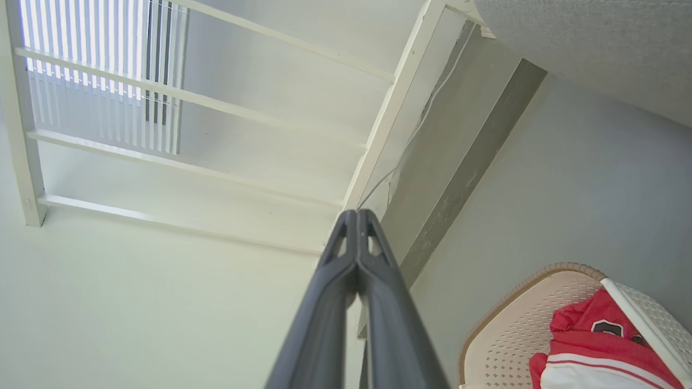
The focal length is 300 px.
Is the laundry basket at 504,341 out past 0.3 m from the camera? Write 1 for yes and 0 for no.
1
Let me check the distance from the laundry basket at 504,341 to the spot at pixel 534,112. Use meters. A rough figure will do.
around 0.46 m
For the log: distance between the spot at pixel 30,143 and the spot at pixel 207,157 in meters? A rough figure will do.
around 0.44 m
